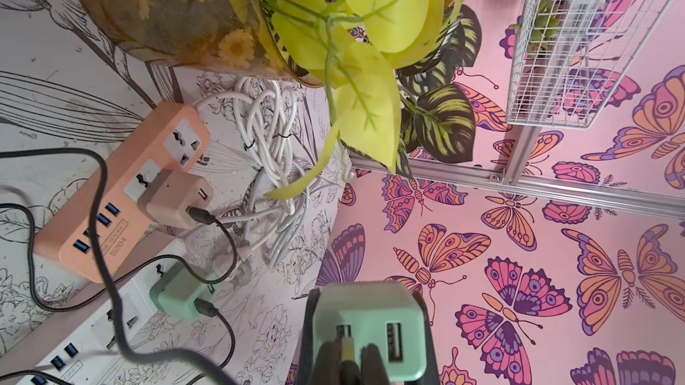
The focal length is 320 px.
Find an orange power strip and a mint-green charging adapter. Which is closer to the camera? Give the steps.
Orange power strip: pixel (170, 139), depth ≈ 29.6 cm
Mint-green charging adapter: pixel (373, 312), depth ≈ 11.4 cm
Comparison: 11.4 < 29.6
Answer: mint-green charging adapter
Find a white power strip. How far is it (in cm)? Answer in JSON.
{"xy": [68, 348], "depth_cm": 24.0}
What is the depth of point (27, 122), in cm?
22.2
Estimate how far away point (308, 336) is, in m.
0.14
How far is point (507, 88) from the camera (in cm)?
57.8
